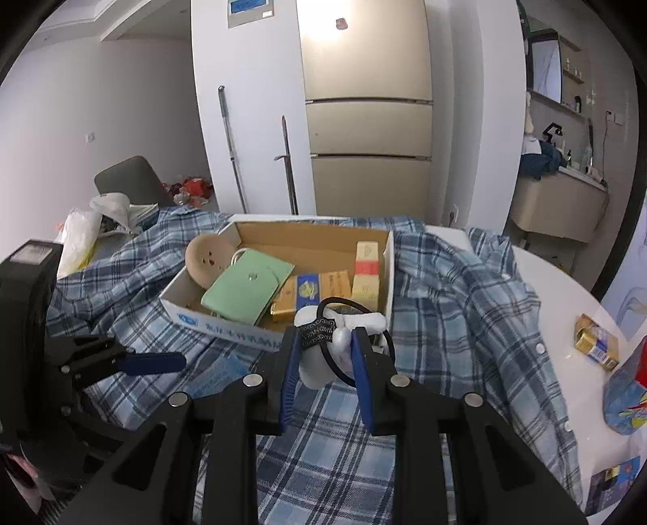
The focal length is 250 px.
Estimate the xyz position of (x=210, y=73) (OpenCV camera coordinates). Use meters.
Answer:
(-0.771, -1.348, 1.176)

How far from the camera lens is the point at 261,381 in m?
0.077

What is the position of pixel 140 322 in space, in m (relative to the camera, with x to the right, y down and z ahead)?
(-0.242, 0.071, 0.260)

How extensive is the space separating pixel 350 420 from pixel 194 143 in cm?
371.7

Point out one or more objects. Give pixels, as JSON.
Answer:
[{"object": "black band", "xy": [338, 343]}, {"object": "gold packet", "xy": [597, 341]}, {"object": "white table", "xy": [574, 291]}, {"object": "blue bag", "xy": [625, 398]}]

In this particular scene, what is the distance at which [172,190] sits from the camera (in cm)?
253.2

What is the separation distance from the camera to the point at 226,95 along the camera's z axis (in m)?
1.285

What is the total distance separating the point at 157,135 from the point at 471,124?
3.183 meters

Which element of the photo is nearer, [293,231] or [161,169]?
[293,231]

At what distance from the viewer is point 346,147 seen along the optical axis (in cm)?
95.2

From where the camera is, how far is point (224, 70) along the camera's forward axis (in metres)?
1.160

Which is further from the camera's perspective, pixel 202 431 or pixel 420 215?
pixel 420 215

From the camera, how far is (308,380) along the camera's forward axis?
0.122m

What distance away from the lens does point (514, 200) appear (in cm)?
102.7

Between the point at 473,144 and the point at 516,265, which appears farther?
the point at 473,144

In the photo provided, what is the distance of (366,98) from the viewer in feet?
2.642

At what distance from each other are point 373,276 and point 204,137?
185.2 cm

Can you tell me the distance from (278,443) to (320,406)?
1.86 inches
